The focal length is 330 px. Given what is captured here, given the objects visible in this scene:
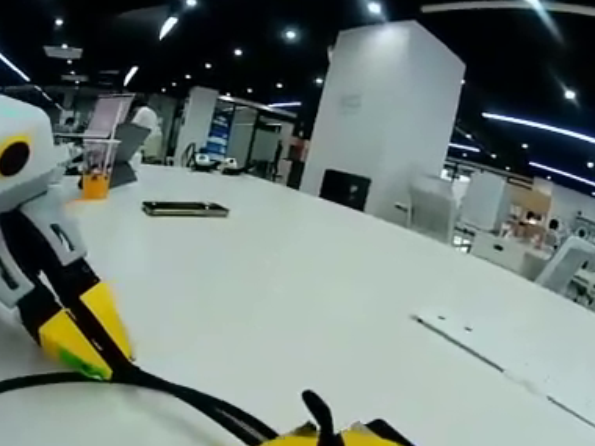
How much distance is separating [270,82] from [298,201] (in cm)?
504.1

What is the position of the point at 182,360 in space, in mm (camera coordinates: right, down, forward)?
(-77, 87, 194)

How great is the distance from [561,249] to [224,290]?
2.922ft

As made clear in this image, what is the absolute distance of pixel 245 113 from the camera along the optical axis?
5.59 metres

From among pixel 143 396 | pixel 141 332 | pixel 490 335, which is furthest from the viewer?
pixel 490 335

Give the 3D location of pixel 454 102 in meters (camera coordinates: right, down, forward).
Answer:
(1.642, -1.364, 3.116)

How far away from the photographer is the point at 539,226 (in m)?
2.17

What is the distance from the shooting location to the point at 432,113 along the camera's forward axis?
9.761ft

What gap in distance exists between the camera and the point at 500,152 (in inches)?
187.76

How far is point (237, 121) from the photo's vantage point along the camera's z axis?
5.59 m

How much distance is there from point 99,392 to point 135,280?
16.0cm

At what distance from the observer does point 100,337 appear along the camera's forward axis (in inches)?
6.10

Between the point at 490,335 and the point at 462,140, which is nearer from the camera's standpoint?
the point at 490,335

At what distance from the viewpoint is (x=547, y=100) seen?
126.33 inches

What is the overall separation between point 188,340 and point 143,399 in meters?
0.07

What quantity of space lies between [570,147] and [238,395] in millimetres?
6010

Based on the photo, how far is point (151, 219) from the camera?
0.52 m

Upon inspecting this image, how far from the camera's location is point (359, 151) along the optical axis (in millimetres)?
2930

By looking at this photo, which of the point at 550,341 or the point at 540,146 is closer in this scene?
the point at 550,341

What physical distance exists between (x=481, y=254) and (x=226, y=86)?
5354mm

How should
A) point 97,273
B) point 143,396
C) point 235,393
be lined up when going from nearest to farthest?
1. point 143,396
2. point 235,393
3. point 97,273

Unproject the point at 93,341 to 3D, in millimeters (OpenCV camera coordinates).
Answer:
(-117, 61, 151)
